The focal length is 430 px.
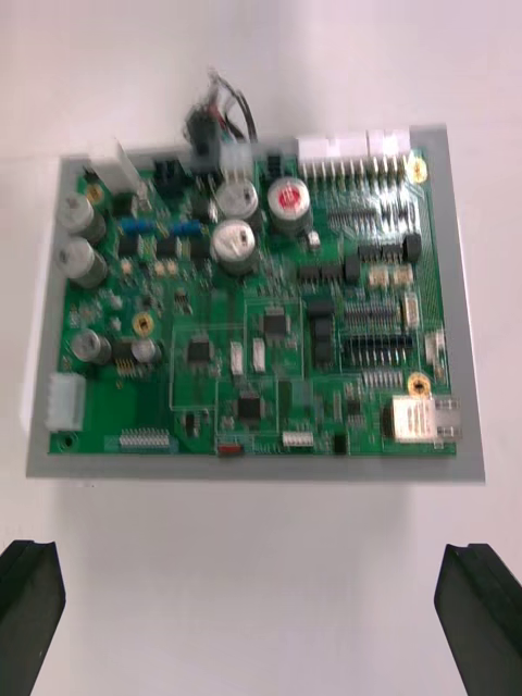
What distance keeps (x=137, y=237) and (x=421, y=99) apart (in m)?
0.304

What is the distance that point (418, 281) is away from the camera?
0.608 ft

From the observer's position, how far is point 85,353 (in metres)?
0.186

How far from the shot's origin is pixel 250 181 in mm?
200

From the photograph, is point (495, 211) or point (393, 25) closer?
point (495, 211)

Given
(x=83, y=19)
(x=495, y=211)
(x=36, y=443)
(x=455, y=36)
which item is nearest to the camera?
(x=36, y=443)

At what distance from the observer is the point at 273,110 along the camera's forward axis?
384 mm

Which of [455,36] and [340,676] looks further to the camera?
[455,36]

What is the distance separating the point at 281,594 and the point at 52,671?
0.559 feet

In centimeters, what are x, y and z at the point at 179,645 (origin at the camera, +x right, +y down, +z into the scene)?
(-5.2, 20.4, 29.1)

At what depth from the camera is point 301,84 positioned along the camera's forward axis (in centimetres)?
38.7

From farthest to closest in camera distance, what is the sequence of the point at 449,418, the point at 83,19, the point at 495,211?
the point at 83,19 → the point at 495,211 → the point at 449,418

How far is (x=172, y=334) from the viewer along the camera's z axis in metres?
0.196

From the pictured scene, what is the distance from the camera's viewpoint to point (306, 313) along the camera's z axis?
18.9 centimetres

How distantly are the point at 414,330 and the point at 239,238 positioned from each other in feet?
0.277

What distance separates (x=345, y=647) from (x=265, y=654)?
53mm

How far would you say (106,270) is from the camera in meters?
0.204

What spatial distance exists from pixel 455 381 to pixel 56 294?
0.611ft

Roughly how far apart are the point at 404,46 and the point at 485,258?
0.218 m

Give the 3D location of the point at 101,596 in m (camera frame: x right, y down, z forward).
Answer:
(-0.111, 0.179, 0.305)

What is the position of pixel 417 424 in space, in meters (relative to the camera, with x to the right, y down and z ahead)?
(0.062, 0.029, 0.163)

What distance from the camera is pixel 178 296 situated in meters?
0.198

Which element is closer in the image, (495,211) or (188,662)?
(188,662)
